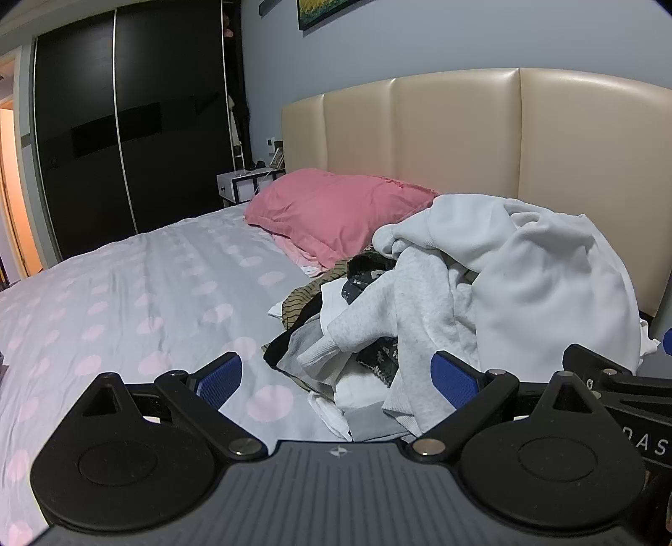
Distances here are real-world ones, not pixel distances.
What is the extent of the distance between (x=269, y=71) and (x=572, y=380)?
2.351 m

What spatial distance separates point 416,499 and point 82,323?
908 millimetres

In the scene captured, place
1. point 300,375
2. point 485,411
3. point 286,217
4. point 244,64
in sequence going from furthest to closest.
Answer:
point 244,64, point 286,217, point 300,375, point 485,411

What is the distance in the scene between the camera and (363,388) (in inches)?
14.74

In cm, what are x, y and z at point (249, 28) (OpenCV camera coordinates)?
(-69.2, -202.1, 183.4)

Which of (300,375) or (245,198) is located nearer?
(300,375)

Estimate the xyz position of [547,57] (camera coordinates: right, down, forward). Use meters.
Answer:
(0.570, -0.595, 0.523)

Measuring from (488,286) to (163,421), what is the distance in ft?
0.998

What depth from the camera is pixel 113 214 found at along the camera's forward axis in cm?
194.6

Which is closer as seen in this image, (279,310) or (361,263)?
(361,263)

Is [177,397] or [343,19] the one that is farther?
[343,19]

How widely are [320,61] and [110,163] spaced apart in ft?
5.641

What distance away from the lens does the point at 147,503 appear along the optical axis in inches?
1.43

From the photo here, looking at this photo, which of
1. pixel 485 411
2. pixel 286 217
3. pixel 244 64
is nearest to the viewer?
pixel 485 411

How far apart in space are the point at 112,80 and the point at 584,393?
277.3 cm

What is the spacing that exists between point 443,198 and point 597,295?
263 mm

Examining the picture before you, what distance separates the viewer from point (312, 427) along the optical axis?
37.7 cm

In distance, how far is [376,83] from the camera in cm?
99.0

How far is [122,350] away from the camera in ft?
1.748

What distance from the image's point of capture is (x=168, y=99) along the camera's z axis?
1.877 meters

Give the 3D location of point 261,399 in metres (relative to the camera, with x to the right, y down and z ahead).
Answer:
(-0.110, 0.178, 0.427)

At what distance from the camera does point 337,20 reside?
1.110m

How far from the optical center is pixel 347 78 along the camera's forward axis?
48.39 inches
